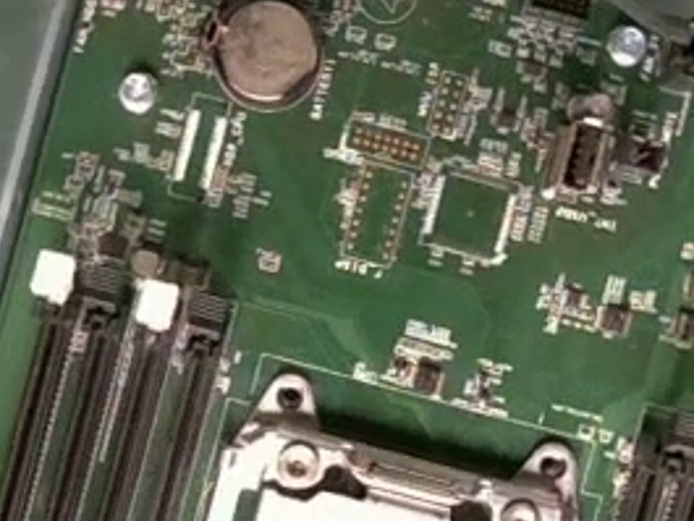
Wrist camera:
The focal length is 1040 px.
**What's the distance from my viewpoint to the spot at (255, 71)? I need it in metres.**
Roughly 0.208 metres.

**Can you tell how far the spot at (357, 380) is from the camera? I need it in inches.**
Maybe 8.4 inches.

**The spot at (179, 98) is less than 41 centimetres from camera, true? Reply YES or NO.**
YES

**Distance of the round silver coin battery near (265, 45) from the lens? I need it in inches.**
Approximately 8.2 inches.

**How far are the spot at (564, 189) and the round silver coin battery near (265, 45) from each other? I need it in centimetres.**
That's roughly 6.7 centimetres.

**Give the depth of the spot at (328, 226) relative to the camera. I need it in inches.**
8.4 inches, roughly.

